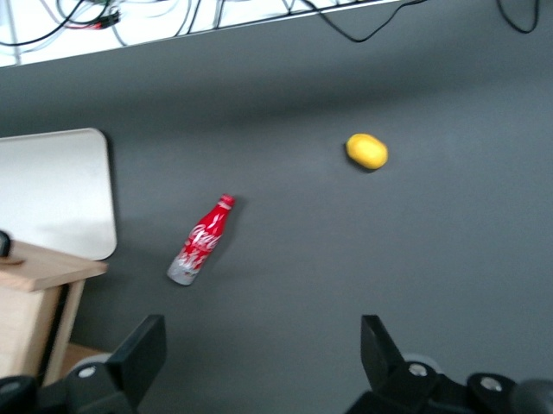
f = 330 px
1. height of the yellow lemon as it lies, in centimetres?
4.5cm
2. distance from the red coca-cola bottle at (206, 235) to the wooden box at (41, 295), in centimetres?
27.7cm
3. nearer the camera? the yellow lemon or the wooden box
the wooden box
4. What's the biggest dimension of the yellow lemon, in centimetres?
8.3cm
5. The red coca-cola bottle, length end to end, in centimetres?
19.6cm
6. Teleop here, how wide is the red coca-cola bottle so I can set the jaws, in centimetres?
5.3cm
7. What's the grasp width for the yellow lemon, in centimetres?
5.5cm
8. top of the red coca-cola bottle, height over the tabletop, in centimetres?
4.9cm
